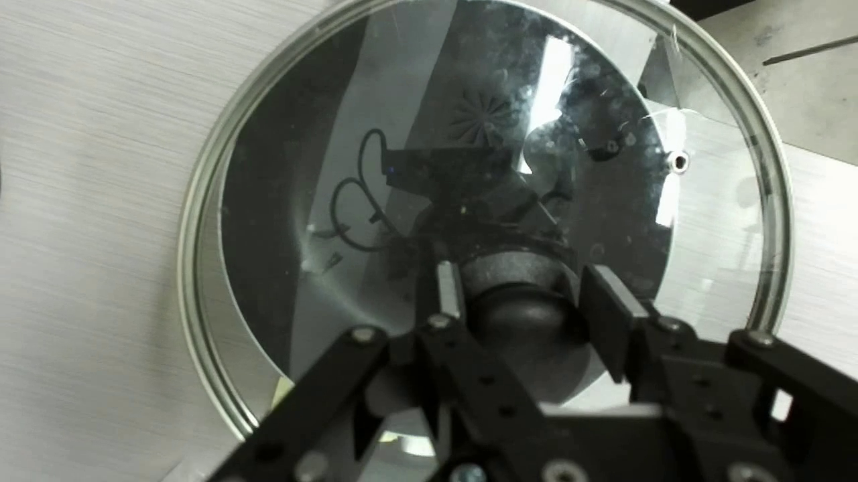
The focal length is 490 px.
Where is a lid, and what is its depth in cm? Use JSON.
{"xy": [490, 128], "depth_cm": 20.2}
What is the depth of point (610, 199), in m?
0.207
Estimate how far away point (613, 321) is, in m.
0.145
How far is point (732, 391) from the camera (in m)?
0.095
